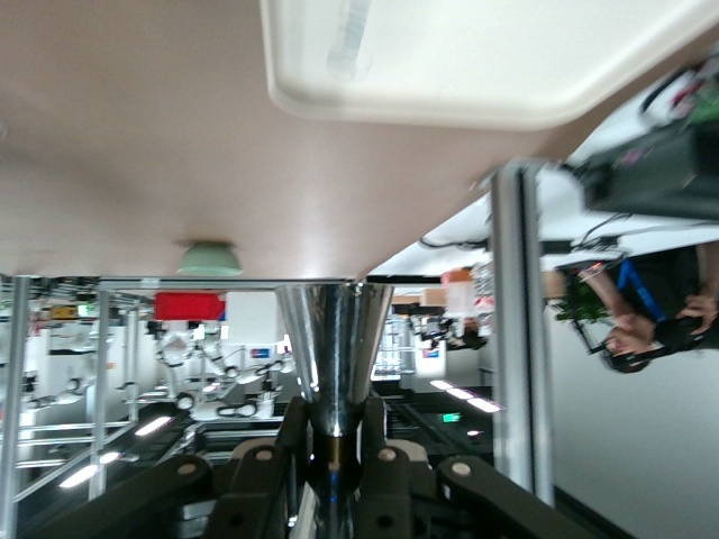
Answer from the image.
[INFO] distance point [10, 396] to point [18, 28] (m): 1.656
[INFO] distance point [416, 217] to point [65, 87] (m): 0.493
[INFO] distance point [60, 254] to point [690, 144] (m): 1.198
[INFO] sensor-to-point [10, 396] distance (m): 1.445
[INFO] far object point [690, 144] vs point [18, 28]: point [690, 144]
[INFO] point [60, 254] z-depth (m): 1.026
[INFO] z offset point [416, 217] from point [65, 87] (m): 0.400
